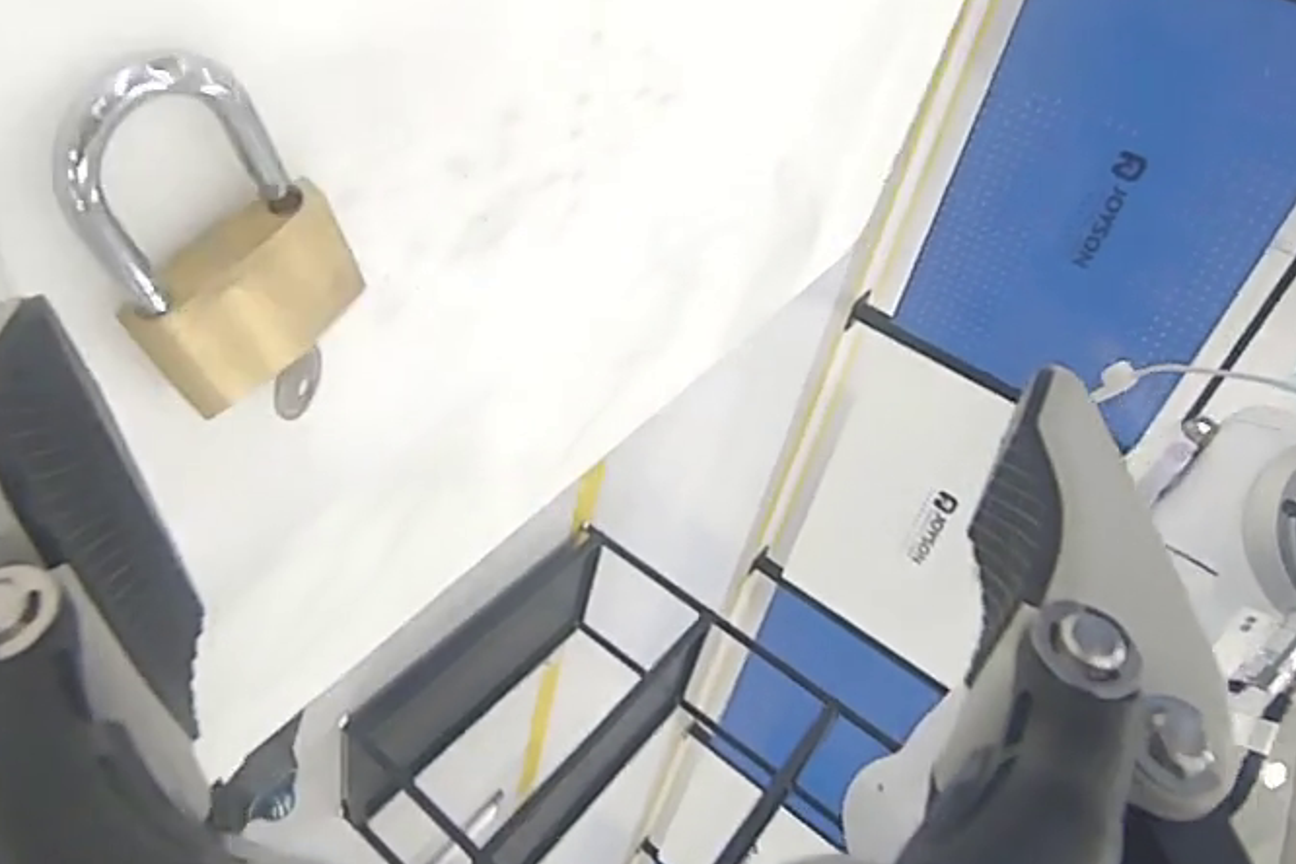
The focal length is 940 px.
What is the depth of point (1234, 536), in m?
0.337
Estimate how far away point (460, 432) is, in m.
0.323
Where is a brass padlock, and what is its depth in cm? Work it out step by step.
Location: (236, 316)
Edge pixels: (122, 305), (292, 177)
Size in pixels = √((292 − 122)² + (305 − 177)²) = 213 px
Actual size ≈ 4.0 cm
Distance from the camera = focal length × actual size / size in pixels = 940 × 4.0 / 213 = 17.7 cm
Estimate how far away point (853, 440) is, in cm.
414.6
